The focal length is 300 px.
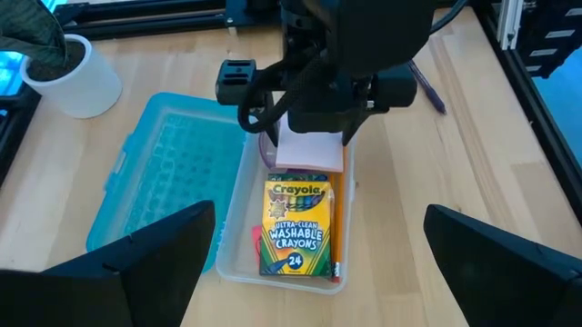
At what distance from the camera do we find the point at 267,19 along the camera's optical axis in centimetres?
47.6

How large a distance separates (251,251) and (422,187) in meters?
0.213

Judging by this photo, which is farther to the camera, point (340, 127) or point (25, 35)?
point (25, 35)

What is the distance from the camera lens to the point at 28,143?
1.385 feet

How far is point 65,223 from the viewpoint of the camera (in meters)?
0.362

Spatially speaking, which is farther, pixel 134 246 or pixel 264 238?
pixel 264 238

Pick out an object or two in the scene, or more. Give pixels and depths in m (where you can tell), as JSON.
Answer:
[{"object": "clear box", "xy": [238, 218]}, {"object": "tiny red eraser", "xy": [257, 238]}, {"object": "yellow-green crayon box", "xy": [296, 226], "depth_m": 0.298}]

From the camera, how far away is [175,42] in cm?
50.0

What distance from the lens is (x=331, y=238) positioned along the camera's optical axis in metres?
0.300

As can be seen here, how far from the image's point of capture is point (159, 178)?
366 mm

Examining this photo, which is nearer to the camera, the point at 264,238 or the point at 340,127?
the point at 340,127

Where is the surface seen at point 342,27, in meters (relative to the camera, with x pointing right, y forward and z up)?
(0.025, 0.152, 0.072)

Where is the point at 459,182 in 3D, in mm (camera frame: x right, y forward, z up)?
(199, 350, -18)

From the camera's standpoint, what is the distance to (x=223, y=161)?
14.90 inches

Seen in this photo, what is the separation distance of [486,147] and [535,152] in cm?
5.7

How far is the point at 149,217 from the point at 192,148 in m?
0.101

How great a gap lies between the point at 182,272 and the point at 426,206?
31.7cm

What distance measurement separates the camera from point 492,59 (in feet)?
1.428
